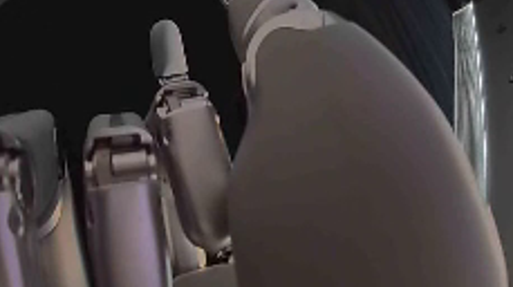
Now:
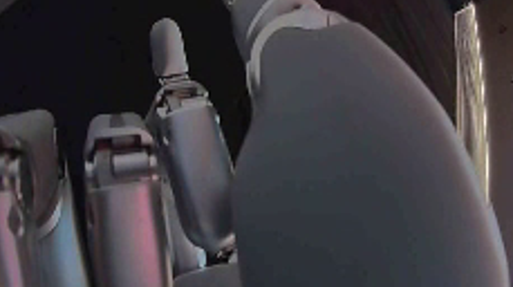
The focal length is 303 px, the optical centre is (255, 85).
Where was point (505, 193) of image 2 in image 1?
[503, 194]
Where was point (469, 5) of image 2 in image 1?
[467, 5]
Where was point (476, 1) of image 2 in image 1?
[474, 0]
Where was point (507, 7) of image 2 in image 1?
[506, 7]
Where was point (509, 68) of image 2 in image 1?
[508, 68]
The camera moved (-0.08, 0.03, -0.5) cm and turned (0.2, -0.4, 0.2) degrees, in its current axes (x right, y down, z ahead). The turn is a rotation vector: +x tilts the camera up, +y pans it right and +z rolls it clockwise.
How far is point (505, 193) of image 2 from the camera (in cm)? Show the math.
Match in image 1: (503, 194)
Lens distortion: too large to triangulate
Depth by eye: about 123.9 cm
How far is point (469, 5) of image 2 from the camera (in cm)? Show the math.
Match in image 1: (467, 5)
Lens distortion: too large to triangulate
Depth by eye: about 244.6 cm
